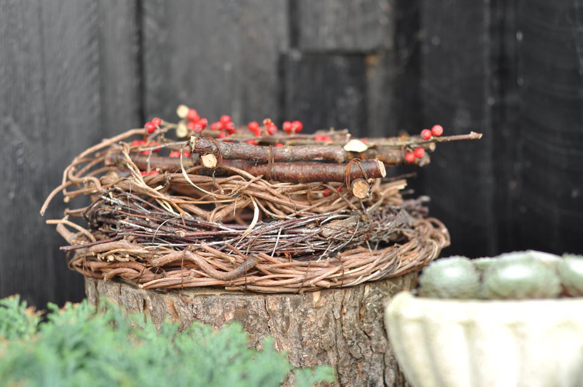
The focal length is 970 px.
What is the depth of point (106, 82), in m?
0.937
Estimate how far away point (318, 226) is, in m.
0.714
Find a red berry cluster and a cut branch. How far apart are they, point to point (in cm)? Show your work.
Red berry cluster: at (424, 136), depth ≈ 73.0 cm
Cut branch: at (311, 171), depth ≈ 71.0 cm
Offset in the image plane ≈ 8.9 cm
Depth offset = 73.0 - 71.0 = 2.0 cm
Straight-line distance = √(offset in the image plane² + depth offset²) = √(8.9² + 2.0²) = 9.1 cm
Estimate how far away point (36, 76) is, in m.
0.878
